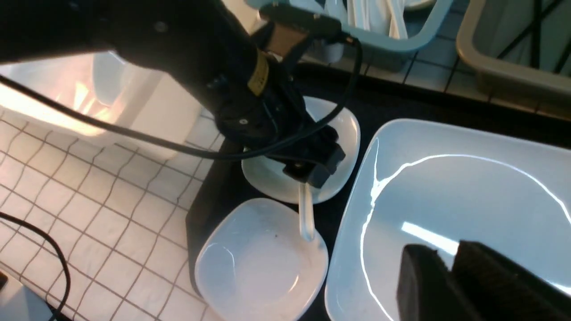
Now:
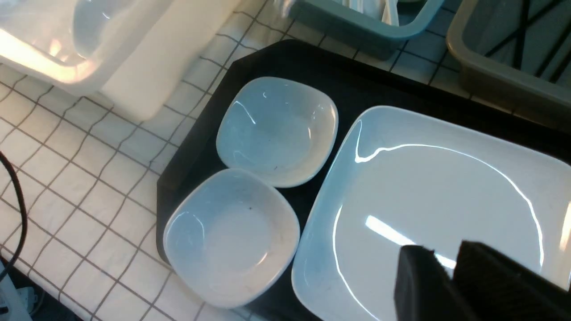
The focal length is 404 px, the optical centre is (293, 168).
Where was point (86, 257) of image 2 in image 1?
[126, 297]
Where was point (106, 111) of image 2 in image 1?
[132, 153]
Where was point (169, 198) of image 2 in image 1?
[198, 232]
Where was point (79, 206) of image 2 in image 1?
[115, 248]
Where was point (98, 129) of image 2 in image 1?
[126, 172]
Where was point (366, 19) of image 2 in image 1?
[373, 37]
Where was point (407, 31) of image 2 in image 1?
[416, 43]
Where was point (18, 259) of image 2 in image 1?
[65, 306]
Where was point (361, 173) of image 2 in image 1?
[384, 189]
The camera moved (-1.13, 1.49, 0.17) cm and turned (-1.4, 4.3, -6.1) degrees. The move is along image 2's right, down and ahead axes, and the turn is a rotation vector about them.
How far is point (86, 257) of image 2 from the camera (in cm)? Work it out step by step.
Same point in image 1: (126, 297)
Lens distortion: small
With the camera's turn undone = (126, 297) rotated by (1.4, -4.3, 6.1) degrees = (78, 270)
Shift in y = 270 − 257 = 13 px
Pixels from centre = 270 − 168 = 102 px
Depth = (focal length × move down − pixels from centre × move ahead) / shift = (404 × 1.49 − 102 × 0.17) / 13 = (601.96 − 17.34) / 13 = 584.62 / 13 = 45.0 cm
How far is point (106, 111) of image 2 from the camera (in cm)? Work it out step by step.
Same point in image 1: (132, 153)
Lens distortion: small
With the camera's turn undone = (132, 153) rotated by (1.4, -4.3, 6.1) degrees = (99, 123)
Shift in y = 123 − 111 = 12 px
Pixels from centre = 123 − 168 = -45 px
Depth = (focal length × move down − pixels from centre × move ahead) / shift = (404 × 1.49 − (-45) × 0.17) / 12 = (601.96 − (-7.65)) / 12 = 609.61 / 12 = 50.8 cm
